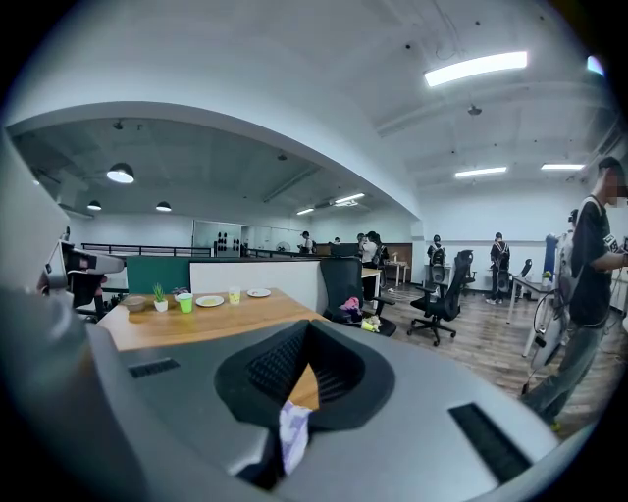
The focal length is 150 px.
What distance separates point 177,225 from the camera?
3.816 metres

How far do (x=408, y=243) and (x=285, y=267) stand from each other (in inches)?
167.34

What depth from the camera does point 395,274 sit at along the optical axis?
417.3 centimetres

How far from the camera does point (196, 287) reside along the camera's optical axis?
781 millimetres

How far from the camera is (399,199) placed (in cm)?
280.9

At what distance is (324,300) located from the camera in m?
1.316

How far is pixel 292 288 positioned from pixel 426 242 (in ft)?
13.945

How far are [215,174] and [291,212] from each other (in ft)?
9.561

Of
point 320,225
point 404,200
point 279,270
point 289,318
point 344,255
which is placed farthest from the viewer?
point 320,225

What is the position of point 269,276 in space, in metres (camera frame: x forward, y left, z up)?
(1.051, 0.312, -0.217)

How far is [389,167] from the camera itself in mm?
2519

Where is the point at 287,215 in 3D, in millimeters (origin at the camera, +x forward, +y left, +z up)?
(5438, 935, 1216)

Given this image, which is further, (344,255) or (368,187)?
(368,187)

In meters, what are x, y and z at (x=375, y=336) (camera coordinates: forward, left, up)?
(0.071, -0.035, -0.050)

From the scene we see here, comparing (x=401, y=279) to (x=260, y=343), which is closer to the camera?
(x=260, y=343)

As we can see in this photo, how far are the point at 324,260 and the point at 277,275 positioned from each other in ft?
1.315

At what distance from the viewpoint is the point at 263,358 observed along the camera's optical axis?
62mm

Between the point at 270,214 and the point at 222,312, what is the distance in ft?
16.623

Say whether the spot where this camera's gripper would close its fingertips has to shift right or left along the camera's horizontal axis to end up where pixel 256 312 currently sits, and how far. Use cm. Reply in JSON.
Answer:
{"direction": "left", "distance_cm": 26.3}

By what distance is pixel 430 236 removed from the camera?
3.544 m

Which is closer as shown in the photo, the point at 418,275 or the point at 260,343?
the point at 260,343

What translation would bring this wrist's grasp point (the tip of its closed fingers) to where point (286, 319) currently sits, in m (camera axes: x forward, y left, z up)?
(0.517, 0.110, -0.272)

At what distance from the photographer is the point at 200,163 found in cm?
294.6

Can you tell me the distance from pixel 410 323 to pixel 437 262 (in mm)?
1987

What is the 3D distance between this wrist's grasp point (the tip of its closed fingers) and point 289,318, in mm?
601

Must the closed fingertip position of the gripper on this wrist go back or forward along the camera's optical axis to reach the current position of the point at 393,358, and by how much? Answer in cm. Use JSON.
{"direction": "back", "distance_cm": 5.5}

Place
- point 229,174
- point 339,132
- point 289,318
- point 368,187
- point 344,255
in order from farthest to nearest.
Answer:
point 229,174
point 368,187
point 339,132
point 344,255
point 289,318
